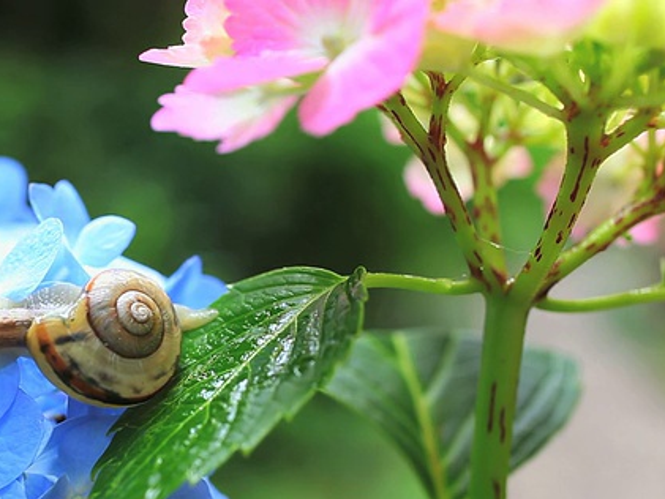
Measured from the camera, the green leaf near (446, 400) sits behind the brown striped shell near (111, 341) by 0.10 m.
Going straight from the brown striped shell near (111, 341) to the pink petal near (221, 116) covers 0.04 m.
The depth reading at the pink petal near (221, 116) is 0.20 m.
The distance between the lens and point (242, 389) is 0.21 m.
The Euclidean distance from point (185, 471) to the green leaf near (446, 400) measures 0.13 m.
